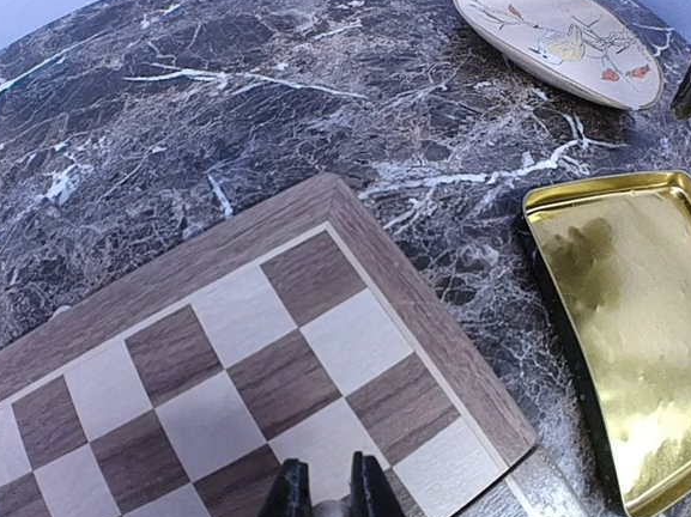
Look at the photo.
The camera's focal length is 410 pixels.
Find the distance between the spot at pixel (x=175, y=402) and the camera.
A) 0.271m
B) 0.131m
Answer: B) 0.131m
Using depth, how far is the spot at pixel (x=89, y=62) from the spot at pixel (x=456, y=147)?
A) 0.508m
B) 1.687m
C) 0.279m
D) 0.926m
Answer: C) 0.279m
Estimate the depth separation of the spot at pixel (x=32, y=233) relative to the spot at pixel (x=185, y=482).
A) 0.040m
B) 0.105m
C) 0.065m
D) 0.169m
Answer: C) 0.065m
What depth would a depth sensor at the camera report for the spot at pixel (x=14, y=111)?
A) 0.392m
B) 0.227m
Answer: B) 0.227m
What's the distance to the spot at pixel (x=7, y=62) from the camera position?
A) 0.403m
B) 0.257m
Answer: B) 0.257m
